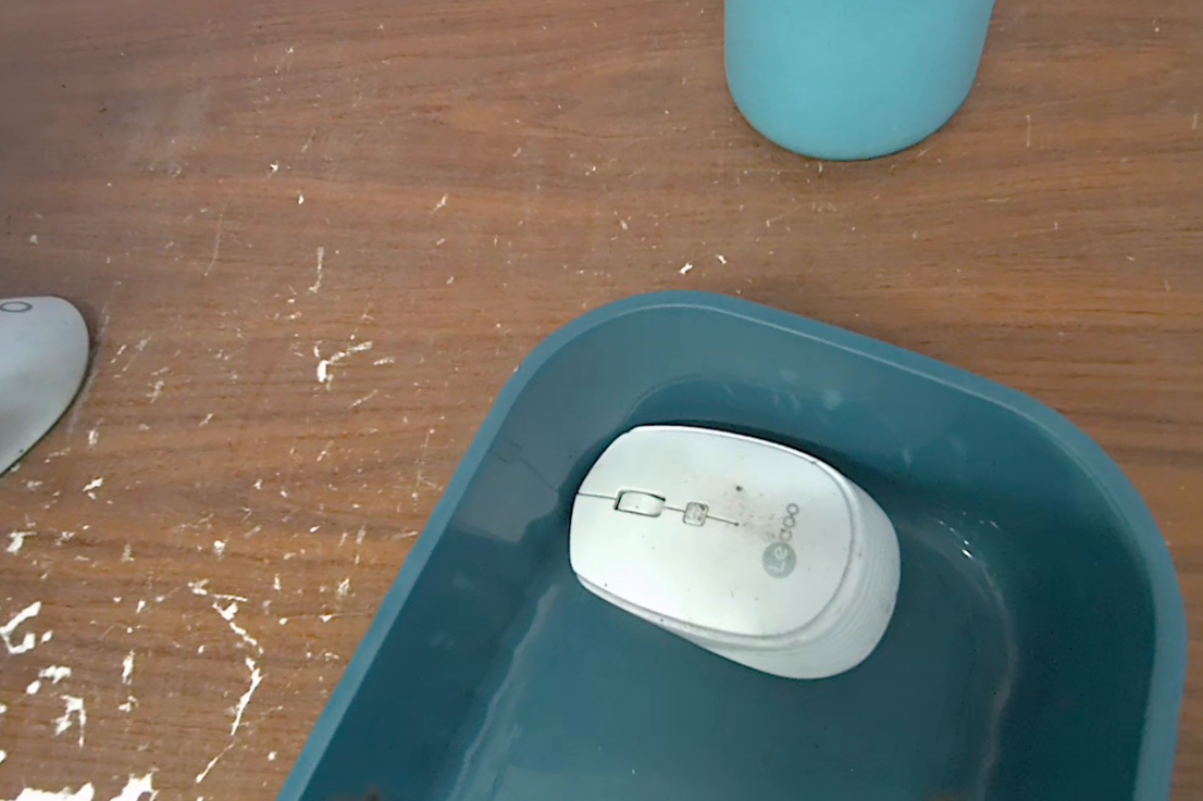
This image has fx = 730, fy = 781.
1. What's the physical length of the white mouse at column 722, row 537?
3.8 inches.
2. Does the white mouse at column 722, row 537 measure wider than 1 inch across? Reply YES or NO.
YES.
